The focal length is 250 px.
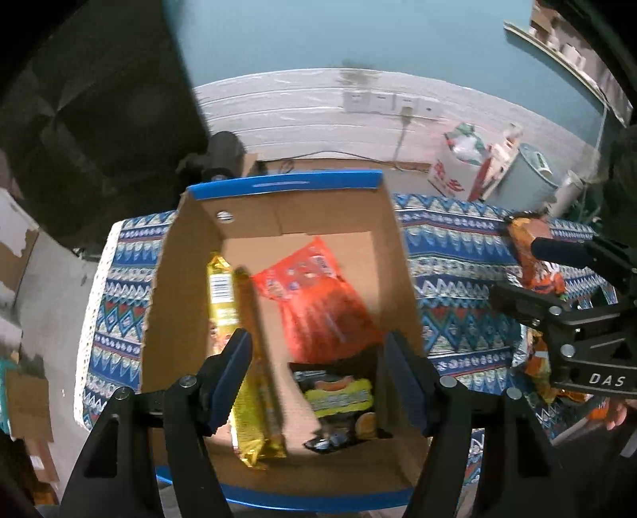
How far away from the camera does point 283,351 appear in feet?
0.876

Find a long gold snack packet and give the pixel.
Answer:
(255, 359)

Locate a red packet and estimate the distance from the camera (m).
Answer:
(319,303), 0.258 m

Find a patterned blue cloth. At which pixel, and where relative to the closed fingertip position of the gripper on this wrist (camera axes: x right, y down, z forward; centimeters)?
[458, 319], offset (17.5, 2.8, 13.1)

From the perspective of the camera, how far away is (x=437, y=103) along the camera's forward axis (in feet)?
2.039

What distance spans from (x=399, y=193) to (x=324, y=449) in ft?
1.133

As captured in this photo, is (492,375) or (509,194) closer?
(492,375)

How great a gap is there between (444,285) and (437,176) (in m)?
0.687

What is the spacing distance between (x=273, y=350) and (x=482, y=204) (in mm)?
389

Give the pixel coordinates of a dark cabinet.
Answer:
(100,112)

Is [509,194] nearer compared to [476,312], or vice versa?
[476,312]

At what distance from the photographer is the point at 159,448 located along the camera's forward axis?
0.454ft

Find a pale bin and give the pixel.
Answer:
[530,175]

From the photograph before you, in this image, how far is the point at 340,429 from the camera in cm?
18.4

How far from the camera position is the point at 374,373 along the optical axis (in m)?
0.217

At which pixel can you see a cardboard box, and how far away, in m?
(191, 255), 0.257 m

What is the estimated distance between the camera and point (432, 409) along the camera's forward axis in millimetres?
62

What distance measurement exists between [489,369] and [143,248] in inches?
22.06

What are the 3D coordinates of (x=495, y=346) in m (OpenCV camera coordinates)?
(0.241, 0.105, 0.252)

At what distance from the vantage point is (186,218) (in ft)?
0.809

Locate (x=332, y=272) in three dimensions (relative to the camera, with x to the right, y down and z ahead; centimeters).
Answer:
(1.8, 0.5, 28.6)

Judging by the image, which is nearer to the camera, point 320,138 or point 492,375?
point 492,375

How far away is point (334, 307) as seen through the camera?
0.258 metres
